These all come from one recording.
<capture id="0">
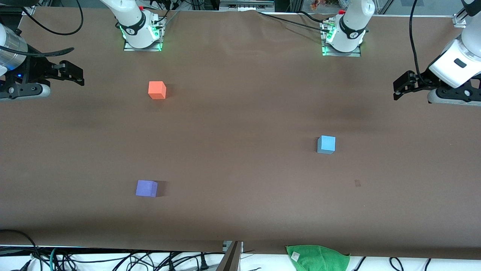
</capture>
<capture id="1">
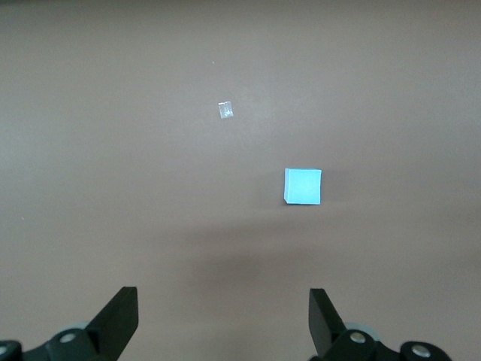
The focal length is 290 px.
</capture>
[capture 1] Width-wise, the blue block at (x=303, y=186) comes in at 6.7 cm.
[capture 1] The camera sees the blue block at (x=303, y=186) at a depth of 53.4 cm.
